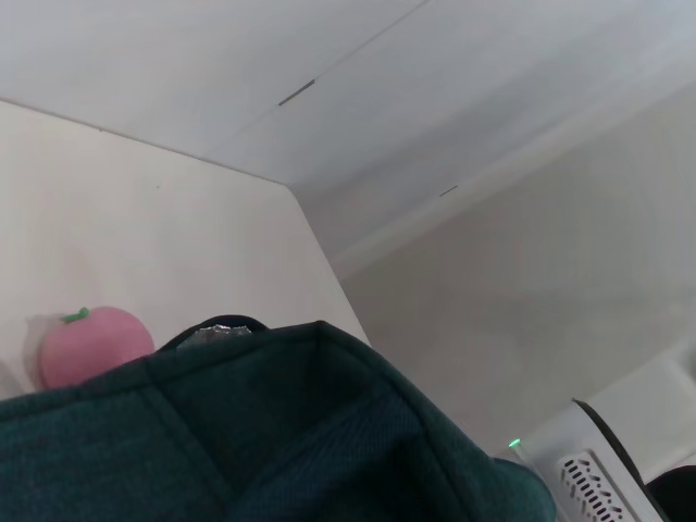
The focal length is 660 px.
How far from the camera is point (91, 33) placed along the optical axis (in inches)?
17.03

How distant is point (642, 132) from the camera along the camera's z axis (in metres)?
1.42

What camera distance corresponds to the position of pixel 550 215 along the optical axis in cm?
147.7

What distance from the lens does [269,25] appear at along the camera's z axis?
0.51m

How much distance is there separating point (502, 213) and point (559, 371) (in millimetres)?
379

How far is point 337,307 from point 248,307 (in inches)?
9.15

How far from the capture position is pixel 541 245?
1.49 meters

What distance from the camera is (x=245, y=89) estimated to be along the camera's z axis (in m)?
0.59

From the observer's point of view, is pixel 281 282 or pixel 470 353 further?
pixel 470 353

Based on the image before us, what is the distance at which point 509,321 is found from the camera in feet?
4.98

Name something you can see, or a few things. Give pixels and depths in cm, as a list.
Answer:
- peach (92, 342): 37.0 cm

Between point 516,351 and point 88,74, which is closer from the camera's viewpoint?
point 88,74

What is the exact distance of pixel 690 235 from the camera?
1421 millimetres

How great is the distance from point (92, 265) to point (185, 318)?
0.09 meters

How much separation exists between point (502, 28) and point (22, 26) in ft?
1.58

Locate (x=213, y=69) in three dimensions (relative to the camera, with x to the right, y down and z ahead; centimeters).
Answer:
(-10.2, -15.7, 53.5)

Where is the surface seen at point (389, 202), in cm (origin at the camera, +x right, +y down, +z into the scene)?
(8.5, -10.8, 116.2)

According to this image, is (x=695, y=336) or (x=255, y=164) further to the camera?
(x=695, y=336)
